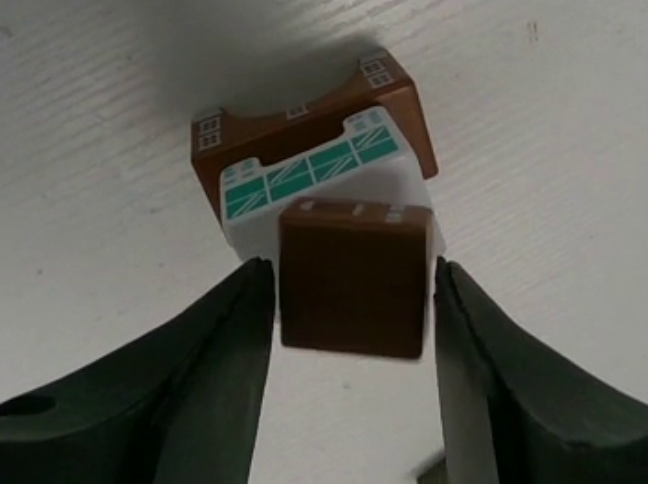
Fingertips to the brown block at 355,259: how far?

1.3 cm

